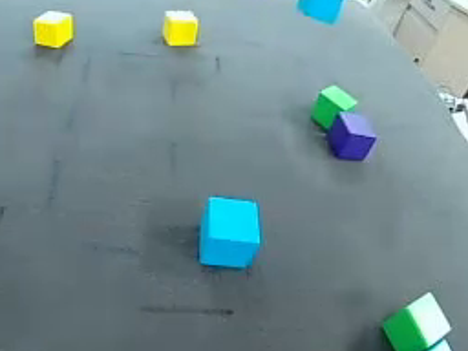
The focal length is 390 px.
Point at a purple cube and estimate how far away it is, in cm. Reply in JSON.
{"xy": [350, 138], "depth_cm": 29.8}
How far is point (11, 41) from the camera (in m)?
0.36
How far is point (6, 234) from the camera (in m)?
0.23
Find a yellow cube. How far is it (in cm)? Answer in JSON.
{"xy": [52, 28], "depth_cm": 34.3}
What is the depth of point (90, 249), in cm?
23.3
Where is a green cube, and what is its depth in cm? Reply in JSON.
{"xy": [417, 326], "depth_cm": 20.1}
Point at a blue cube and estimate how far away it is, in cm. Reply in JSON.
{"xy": [231, 225], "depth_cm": 22.2}
